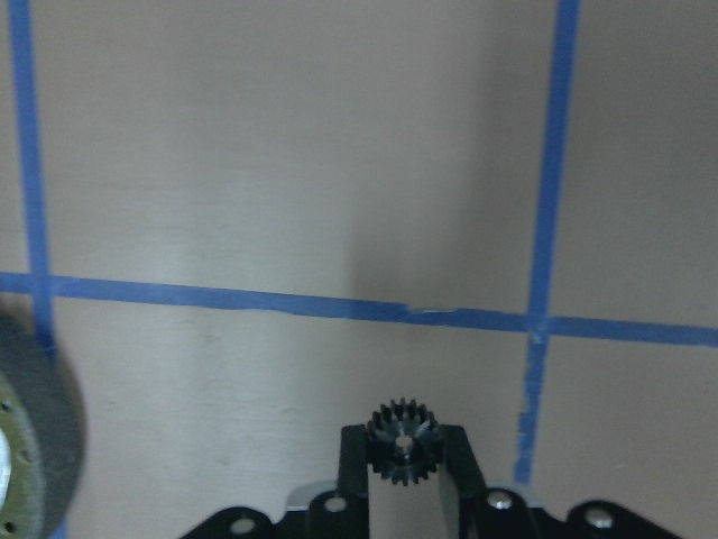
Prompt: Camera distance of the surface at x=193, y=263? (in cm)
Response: ~25.3 cm

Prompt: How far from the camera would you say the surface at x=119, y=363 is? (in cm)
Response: ~26.3 cm

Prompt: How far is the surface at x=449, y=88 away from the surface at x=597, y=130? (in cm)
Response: ~7.1 cm

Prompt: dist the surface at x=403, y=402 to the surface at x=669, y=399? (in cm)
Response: ~18.2 cm

